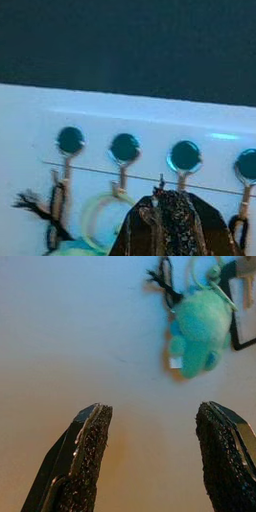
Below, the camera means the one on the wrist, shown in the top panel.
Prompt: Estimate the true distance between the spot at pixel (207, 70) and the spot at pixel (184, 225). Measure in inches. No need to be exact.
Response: 8 inches

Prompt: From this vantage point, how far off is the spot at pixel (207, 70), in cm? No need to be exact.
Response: 26 centimetres

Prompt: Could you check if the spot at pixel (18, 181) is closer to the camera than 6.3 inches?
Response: no

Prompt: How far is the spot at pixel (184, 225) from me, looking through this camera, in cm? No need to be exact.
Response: 8 centimetres

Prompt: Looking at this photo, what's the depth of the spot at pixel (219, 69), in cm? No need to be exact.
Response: 26 centimetres

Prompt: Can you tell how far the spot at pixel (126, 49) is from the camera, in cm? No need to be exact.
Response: 28 centimetres

